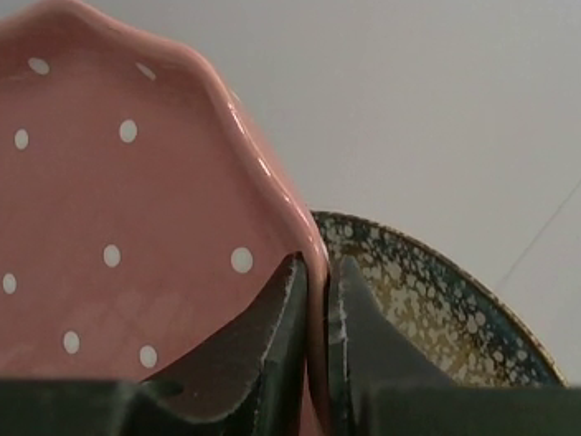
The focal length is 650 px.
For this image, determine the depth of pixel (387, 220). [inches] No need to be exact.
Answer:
19
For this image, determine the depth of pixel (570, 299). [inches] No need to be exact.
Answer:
23
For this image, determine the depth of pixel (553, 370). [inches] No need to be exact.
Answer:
7
